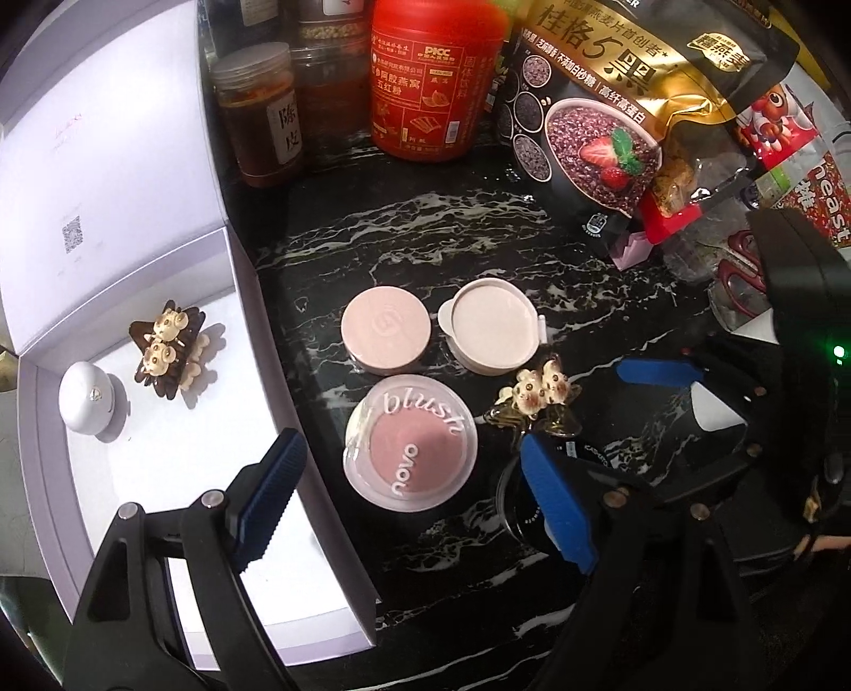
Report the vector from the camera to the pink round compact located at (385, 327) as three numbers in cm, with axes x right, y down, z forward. (-1.7, -0.8, 18.2)
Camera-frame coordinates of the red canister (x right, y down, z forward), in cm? (0.8, -18.4, 19.0)
